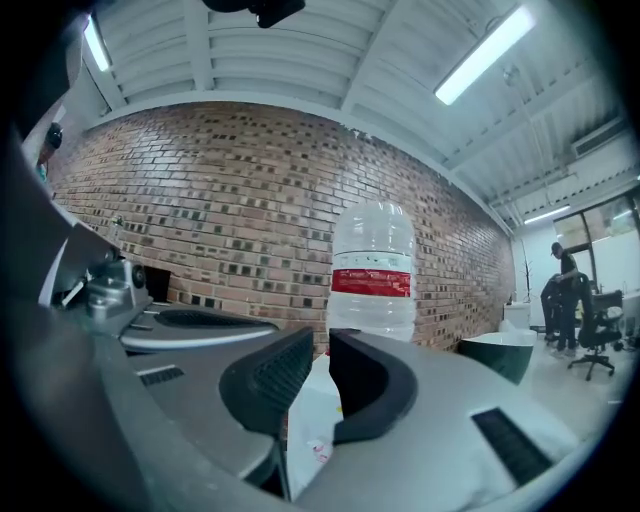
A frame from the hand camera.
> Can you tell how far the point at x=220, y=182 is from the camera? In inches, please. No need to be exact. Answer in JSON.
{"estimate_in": 28}
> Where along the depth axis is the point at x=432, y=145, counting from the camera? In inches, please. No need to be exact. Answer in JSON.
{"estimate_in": 58}
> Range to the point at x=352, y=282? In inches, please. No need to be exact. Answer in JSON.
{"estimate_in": 13}
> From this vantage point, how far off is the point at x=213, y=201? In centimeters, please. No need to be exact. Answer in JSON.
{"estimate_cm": 69}
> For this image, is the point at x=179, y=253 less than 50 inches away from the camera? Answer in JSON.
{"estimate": true}
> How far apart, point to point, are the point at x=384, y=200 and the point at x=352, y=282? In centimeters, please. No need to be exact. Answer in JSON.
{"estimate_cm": 91}
